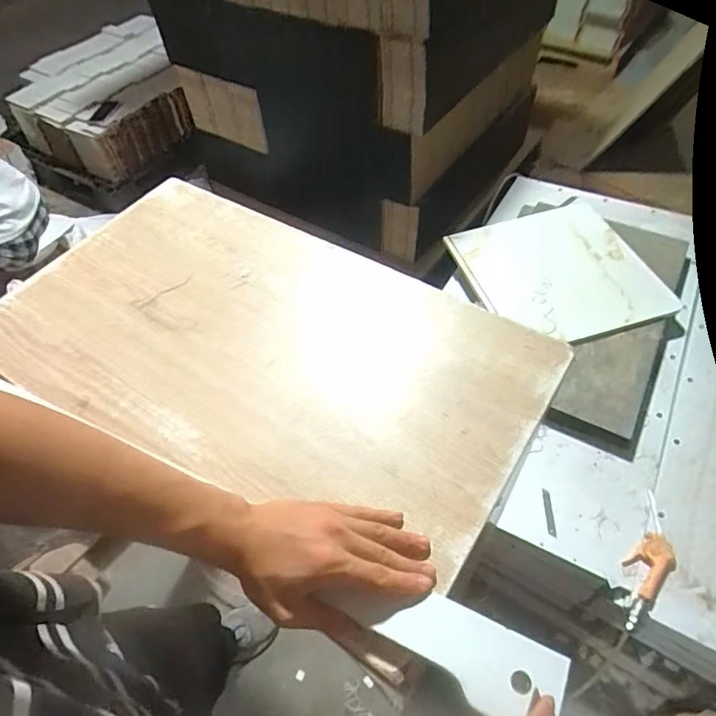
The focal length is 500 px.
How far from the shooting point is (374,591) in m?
0.397

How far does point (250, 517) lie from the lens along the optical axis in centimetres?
41.0

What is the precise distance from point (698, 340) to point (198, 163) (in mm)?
1836

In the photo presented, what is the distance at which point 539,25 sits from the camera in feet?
4.935

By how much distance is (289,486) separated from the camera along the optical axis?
1.607 ft

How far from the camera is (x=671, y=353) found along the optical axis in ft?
3.887

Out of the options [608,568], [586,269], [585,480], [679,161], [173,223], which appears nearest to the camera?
[173,223]

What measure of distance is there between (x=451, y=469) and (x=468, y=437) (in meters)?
0.040

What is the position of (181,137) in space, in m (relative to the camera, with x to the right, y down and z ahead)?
(-0.704, -0.881, 2.009)

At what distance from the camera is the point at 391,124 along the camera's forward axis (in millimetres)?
1555

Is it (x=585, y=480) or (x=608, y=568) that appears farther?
(x=585, y=480)

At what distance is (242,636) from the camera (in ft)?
3.867

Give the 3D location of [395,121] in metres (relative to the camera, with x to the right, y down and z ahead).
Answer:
(0.115, -0.731, 1.558)

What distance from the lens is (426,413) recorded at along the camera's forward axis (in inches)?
20.71

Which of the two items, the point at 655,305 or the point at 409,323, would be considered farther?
the point at 655,305

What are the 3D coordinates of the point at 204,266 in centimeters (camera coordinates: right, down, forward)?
(-20.9, -12.5, 68.5)

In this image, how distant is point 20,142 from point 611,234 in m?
2.268

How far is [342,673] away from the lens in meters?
1.150

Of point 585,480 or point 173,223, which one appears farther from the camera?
point 585,480

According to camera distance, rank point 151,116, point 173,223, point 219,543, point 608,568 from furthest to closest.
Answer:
point 151,116 → point 608,568 → point 173,223 → point 219,543

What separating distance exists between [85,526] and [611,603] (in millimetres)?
1014

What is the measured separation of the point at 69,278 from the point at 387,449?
0.503 metres

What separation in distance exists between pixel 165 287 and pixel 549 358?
0.488 metres
